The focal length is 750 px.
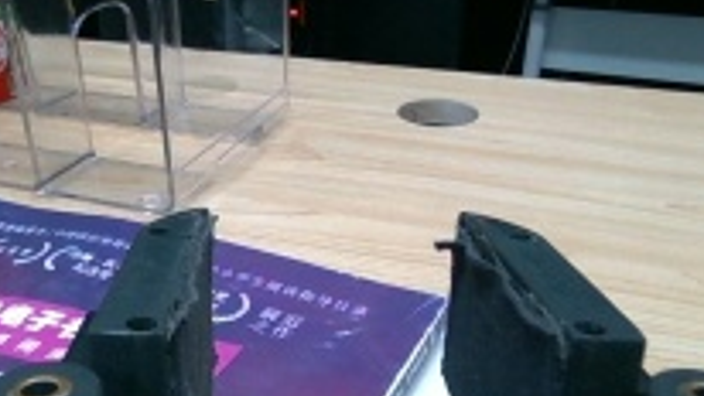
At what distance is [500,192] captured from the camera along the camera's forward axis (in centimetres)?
37.8

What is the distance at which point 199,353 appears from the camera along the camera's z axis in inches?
3.51

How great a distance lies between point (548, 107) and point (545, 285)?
41.9cm

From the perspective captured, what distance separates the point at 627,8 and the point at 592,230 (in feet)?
5.39

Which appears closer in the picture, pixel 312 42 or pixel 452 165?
pixel 452 165

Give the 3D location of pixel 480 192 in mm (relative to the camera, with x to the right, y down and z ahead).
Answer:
(62, -2, 378)

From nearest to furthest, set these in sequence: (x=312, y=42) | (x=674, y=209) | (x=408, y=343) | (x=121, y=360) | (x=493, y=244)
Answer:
1. (x=121, y=360)
2. (x=493, y=244)
3. (x=408, y=343)
4. (x=674, y=209)
5. (x=312, y=42)

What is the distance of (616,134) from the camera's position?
445 millimetres

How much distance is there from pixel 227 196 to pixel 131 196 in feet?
0.16

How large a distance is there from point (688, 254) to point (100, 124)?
0.33 metres

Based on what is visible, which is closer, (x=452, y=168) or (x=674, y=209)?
(x=674, y=209)

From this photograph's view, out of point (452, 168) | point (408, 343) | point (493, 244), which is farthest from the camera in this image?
point (452, 168)

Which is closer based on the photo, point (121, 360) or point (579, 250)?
point (121, 360)

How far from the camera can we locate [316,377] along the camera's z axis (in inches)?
6.99

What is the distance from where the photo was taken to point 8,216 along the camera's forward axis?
0.840 ft

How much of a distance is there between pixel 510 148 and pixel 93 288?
27.7 cm

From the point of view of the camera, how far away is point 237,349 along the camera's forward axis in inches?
7.35

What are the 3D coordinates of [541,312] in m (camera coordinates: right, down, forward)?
(0.020, 0.012, 0.082)

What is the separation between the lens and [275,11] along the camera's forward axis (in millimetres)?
425

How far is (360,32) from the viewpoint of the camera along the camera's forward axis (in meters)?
2.06

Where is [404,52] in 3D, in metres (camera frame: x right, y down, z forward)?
(0.125, -0.357, 1.895)

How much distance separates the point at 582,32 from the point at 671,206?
5.232 ft

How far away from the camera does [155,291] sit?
0.263ft
